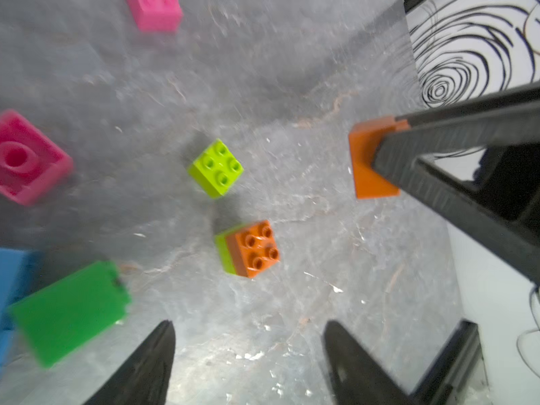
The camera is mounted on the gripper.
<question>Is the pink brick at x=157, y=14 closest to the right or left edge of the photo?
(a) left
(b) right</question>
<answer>a</answer>
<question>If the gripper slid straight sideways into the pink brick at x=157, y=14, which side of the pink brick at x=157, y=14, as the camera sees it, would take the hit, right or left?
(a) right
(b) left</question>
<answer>a</answer>
